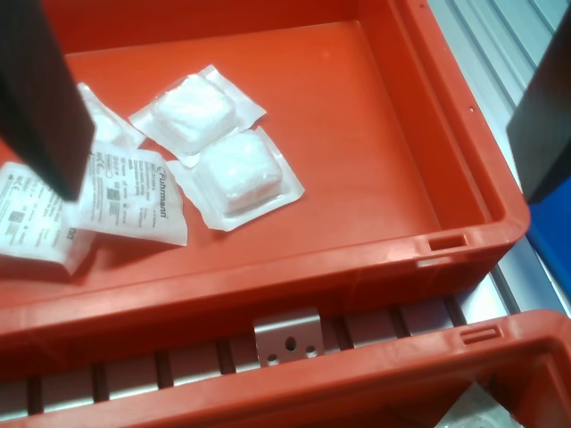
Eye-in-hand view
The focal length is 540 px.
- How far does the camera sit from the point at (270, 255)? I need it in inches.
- 15.4 inches
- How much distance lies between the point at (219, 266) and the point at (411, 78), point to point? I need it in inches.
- 8.0 inches
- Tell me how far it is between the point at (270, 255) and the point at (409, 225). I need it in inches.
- 4.2 inches
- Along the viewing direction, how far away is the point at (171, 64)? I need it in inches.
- 18.8 inches
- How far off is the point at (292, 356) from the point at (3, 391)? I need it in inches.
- 7.0 inches
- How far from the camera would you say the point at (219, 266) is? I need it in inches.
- 15.1 inches
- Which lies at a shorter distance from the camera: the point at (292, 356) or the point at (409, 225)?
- the point at (292, 356)
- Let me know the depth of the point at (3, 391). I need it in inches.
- 13.2 inches
